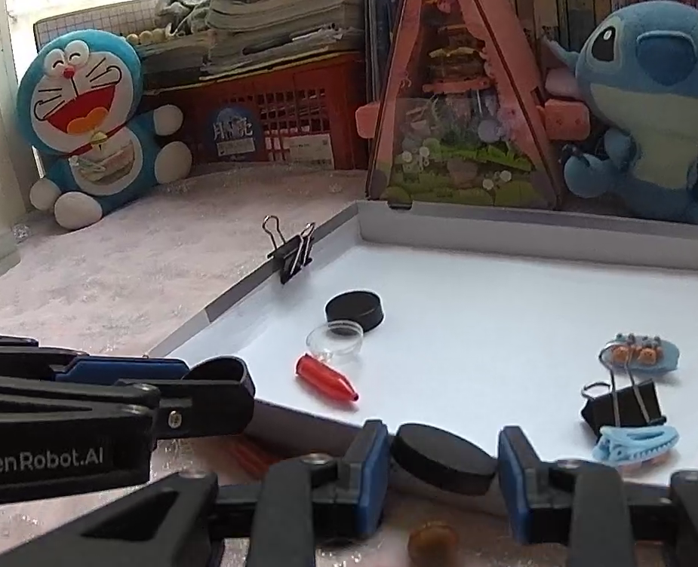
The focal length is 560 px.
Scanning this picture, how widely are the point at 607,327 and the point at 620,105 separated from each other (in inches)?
8.30

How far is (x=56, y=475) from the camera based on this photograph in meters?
0.11

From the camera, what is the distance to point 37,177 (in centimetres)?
66.9

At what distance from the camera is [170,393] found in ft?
0.53

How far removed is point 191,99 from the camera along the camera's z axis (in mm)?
698

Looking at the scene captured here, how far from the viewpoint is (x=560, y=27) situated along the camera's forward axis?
1.680 ft

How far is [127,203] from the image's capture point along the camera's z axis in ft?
2.30

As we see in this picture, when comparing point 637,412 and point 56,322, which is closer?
point 637,412

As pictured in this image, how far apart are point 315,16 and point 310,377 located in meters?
0.44

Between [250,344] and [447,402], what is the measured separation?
0.13 meters

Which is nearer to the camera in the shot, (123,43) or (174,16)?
(123,43)

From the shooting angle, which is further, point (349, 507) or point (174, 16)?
point (174, 16)

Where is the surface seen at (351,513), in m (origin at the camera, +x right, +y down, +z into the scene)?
(-0.001, 0.040, 0.092)

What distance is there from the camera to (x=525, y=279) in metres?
0.35

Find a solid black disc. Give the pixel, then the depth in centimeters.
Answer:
(444, 458), 13.9 centimeters

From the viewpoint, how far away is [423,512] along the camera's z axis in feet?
0.66

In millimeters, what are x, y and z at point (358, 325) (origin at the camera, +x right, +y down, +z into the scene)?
(5, 23, 317)

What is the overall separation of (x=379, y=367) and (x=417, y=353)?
2.2 cm
